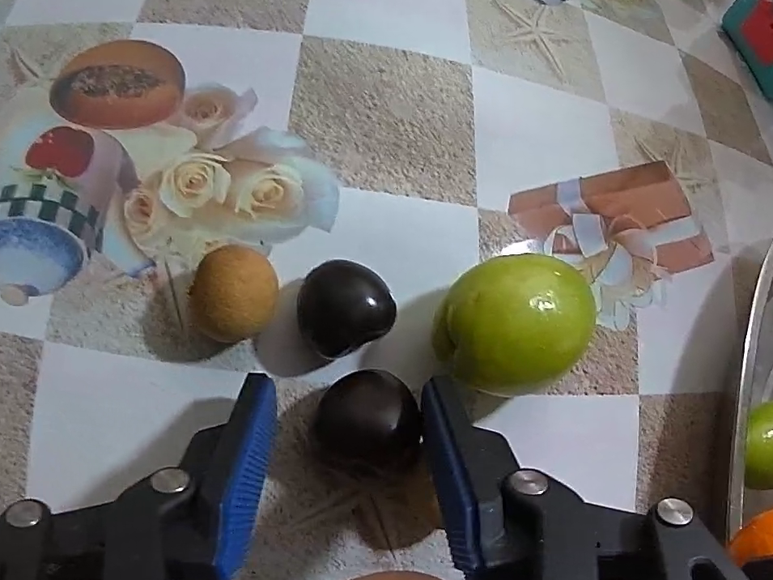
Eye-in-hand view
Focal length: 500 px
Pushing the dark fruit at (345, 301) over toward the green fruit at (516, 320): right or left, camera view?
right
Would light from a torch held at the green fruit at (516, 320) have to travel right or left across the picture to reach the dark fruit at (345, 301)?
left
